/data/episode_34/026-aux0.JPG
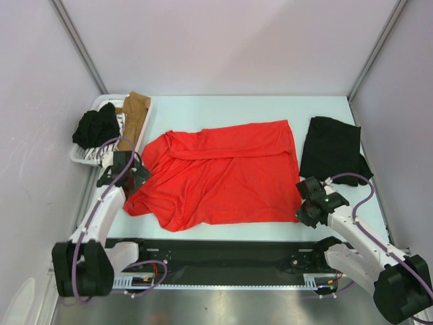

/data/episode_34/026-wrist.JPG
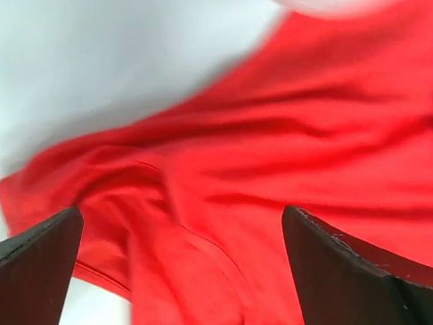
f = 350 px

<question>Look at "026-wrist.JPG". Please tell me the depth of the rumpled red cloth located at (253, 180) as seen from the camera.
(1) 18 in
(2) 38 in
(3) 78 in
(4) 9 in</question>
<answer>(4)</answer>
